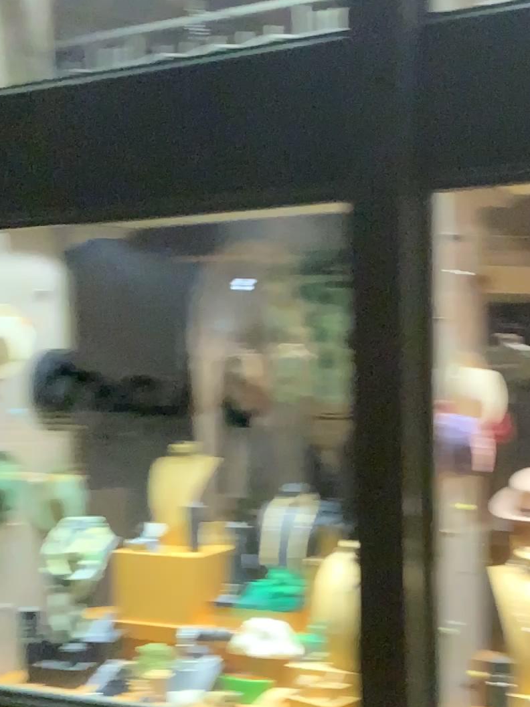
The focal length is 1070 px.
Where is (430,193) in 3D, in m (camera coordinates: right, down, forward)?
(0.51, -0.49, 3.28)

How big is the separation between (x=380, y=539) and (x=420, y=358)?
588 millimetres

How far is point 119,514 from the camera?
4.88m

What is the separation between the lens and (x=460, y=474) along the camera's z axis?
3.40m

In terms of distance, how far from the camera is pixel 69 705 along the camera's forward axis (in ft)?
13.3

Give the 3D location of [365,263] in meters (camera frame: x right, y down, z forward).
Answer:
(0.31, -0.28, 3.34)

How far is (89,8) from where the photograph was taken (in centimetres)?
463

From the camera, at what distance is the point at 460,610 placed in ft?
11.4

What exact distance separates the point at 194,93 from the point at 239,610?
7.06ft

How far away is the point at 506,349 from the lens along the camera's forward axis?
3.81 metres

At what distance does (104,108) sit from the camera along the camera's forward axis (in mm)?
3960

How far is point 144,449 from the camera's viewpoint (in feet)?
16.3

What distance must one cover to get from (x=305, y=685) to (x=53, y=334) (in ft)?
6.06

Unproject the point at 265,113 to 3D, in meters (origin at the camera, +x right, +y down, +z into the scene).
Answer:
(0.00, -0.80, 3.63)

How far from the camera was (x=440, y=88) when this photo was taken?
3293 mm
